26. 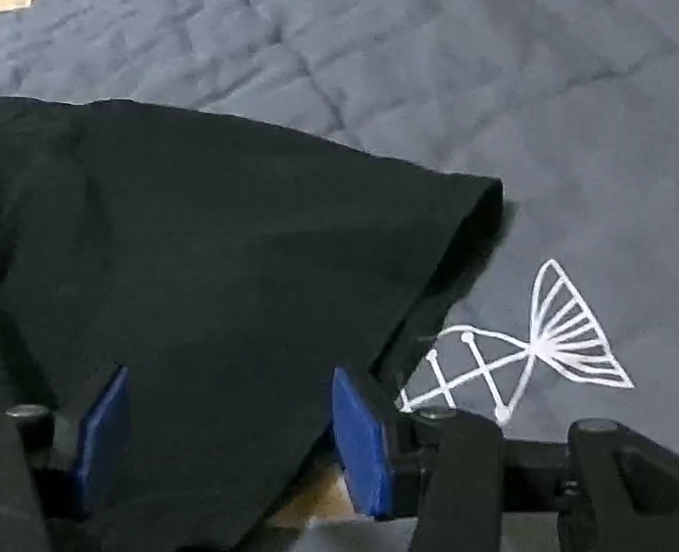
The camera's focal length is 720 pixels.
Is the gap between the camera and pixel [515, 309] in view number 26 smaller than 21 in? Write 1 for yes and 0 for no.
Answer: 1
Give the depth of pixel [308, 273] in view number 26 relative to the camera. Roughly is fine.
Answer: 9 in
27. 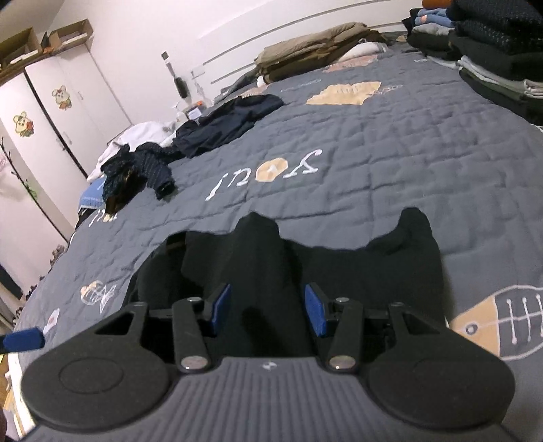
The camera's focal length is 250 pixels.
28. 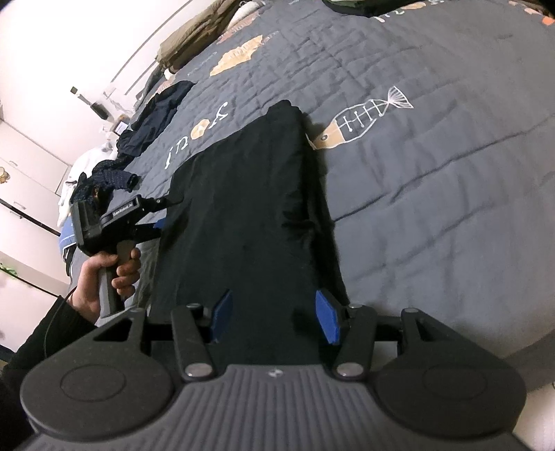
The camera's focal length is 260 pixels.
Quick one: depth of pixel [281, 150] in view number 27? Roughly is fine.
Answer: 18 in
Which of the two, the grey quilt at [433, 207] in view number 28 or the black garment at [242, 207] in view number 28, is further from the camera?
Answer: the black garment
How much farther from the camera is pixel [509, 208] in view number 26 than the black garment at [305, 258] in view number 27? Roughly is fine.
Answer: 3 in
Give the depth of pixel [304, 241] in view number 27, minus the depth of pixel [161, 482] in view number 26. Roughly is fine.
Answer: 2 in
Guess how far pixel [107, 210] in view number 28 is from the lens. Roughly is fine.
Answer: 29 in
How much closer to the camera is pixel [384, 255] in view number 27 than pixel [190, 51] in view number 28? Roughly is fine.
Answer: 37 in
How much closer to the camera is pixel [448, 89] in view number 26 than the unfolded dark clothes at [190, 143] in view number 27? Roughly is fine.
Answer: 15 in
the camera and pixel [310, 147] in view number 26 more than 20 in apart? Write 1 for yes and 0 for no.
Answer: 0
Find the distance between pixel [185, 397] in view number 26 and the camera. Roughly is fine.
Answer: 9 in
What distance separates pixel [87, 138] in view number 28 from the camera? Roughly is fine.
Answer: 71 in
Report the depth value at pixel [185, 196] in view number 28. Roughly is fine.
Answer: 15 in
